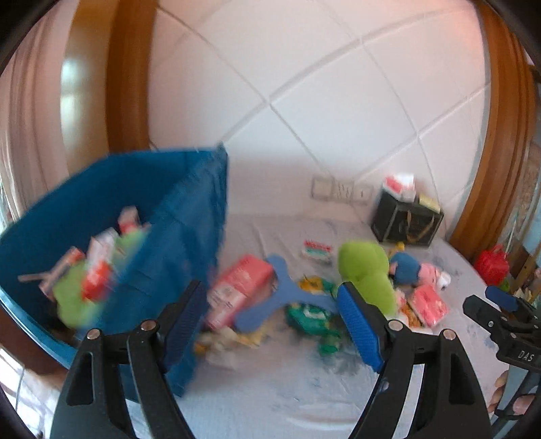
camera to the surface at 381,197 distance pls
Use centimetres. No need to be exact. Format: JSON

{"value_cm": 74}

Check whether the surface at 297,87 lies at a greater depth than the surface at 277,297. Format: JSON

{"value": true}

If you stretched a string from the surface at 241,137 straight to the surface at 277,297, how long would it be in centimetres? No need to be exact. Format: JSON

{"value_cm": 53}

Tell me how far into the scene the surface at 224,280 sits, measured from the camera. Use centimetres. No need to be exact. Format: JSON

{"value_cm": 47}

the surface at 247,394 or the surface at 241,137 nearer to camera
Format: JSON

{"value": "surface at 247,394"}

